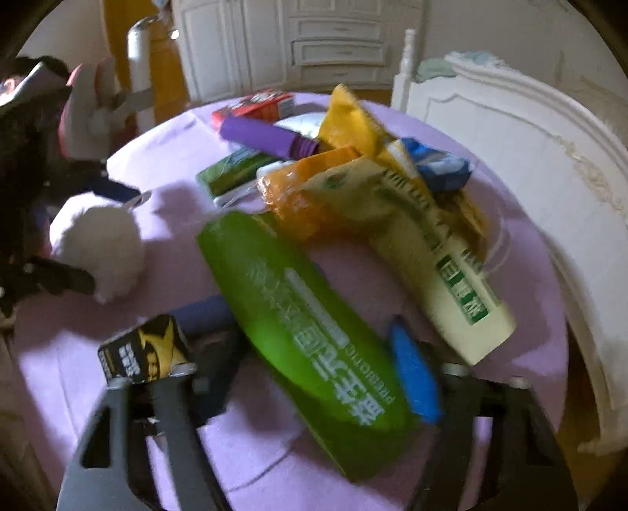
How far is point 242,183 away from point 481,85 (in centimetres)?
90.8

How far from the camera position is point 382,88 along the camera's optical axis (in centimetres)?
189.2

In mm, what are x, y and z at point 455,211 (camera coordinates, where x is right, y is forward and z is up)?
(96, 145, 35)

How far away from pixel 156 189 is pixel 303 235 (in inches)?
6.39

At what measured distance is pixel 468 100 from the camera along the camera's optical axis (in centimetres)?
61.9

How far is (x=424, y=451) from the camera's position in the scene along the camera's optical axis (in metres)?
0.076

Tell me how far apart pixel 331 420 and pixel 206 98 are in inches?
87.63

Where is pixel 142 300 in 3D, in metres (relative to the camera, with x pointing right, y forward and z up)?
(-0.109, 0.125, -0.024)

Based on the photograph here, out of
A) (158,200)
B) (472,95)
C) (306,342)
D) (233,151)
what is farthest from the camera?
(472,95)

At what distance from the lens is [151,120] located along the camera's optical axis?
24.90 inches

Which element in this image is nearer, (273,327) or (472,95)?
(273,327)

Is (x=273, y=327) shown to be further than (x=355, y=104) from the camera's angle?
No

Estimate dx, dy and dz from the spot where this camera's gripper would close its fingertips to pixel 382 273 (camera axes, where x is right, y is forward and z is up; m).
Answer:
(0.037, 0.004, 0.031)

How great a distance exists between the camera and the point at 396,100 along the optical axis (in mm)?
971

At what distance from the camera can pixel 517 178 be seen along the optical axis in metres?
0.576

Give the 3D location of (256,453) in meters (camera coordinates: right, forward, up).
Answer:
(-0.025, 0.079, -0.083)

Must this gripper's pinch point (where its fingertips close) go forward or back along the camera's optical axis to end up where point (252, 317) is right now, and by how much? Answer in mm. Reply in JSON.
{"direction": "back", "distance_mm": 26}

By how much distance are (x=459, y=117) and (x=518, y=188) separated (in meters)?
0.358

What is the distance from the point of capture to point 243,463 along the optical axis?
7.6cm

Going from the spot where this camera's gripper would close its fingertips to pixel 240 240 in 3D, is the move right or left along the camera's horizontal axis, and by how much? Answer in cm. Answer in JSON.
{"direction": "left", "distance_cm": 3.8}

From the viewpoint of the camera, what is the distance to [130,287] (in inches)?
5.05

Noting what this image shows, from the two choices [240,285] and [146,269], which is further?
[146,269]

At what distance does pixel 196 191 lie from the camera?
0.182 meters

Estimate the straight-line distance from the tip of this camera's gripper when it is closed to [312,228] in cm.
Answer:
5.8

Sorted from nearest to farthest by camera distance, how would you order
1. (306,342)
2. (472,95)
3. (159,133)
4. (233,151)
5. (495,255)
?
(306,342)
(495,255)
(233,151)
(159,133)
(472,95)

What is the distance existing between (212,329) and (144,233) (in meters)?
0.114

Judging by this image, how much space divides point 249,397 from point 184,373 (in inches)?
1.39
